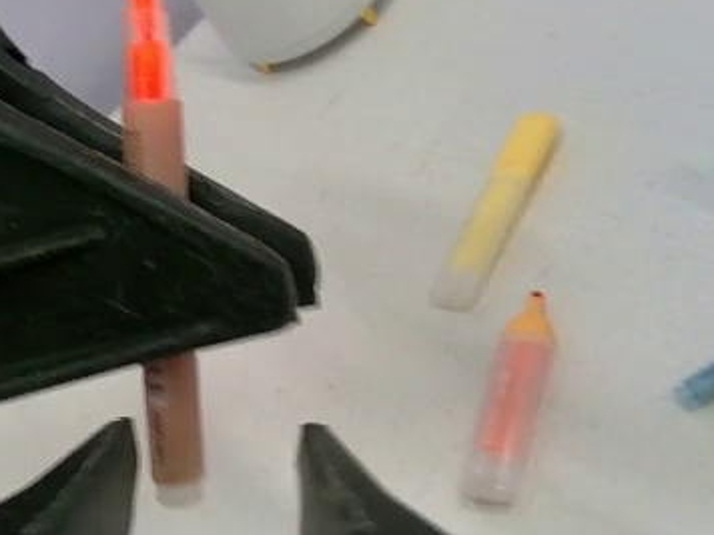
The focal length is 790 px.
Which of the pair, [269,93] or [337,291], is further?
[269,93]

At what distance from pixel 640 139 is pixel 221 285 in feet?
1.10

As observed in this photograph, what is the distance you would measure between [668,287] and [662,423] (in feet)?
0.22

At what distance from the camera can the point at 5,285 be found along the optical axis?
0.447 ft

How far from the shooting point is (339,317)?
1.426 feet

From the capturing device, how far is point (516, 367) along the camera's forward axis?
35.0 centimetres

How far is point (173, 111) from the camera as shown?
0.459 ft

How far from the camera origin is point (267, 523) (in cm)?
36.7

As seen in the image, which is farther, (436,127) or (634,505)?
(436,127)

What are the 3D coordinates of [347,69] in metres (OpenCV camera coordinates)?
(-0.008, -0.142, 0.589)

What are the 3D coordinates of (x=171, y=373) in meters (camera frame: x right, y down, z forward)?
(-0.036, 0.020, 0.147)

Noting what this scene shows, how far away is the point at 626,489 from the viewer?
30.9 cm

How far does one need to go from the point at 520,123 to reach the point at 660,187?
0.270 ft

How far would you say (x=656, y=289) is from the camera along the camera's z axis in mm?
361

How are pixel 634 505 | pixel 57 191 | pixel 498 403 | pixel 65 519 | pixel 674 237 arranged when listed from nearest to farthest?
pixel 65 519, pixel 57 191, pixel 634 505, pixel 498 403, pixel 674 237

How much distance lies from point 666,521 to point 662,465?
23 mm

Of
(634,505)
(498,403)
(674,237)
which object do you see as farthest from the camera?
(674,237)

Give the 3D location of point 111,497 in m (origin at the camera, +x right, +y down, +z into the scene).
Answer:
(-0.042, 0.040, 0.129)

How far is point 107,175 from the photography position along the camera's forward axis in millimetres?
131

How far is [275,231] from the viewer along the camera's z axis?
0.15 metres

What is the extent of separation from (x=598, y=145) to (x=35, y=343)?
35.3 centimetres

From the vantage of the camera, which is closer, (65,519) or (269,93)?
(65,519)

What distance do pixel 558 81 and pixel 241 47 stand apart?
25.4 centimetres
